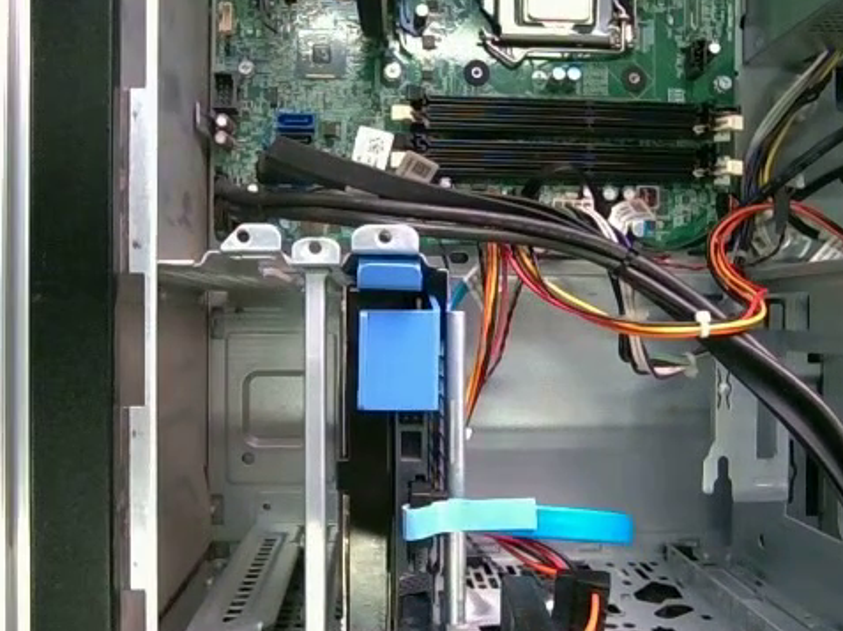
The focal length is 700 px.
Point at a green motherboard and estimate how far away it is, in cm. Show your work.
Pixel: (292, 53)
Edge pixels: (214, 39), (732, 39)
Size in the image = 732 - 214 = 518 px
Real size: about 24.3 cm
Distance = focal length * real size / size in the image = 700 * 24.3 / 518 = 32.8 cm
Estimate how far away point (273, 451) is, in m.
0.330
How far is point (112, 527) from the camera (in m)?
0.161
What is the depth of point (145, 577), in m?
0.167
